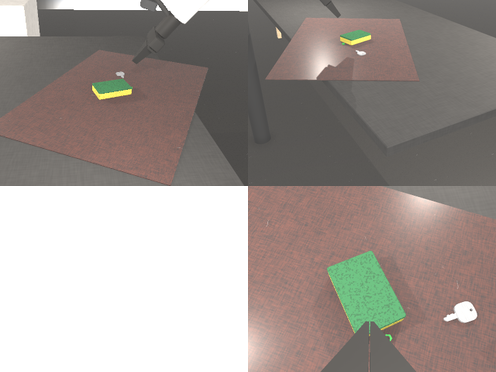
<question>Along the viewing direction, how far away is the key at <462, 312>? Answer in millimeters. No need to be exact.</question>
<answer>257</answer>
<question>What's the depth to the sponge at <366, 292>? Answer in millimeters. No need to be exact.</question>
<answer>241</answer>
<question>From the camera's point of view, which is nearer: the point at <465, 304> or the point at <368, 240>?</question>
<answer>point at <465, 304></answer>
<question>The point at <451, 267> is how far from the camera? Answer in millimeters. No need to be exact.</question>
<answer>289</answer>
<question>How far away does the point at <416, 223> sit from the point where this was shot? Answer in millimeters. No need to be exact.</question>
<answer>320</answer>
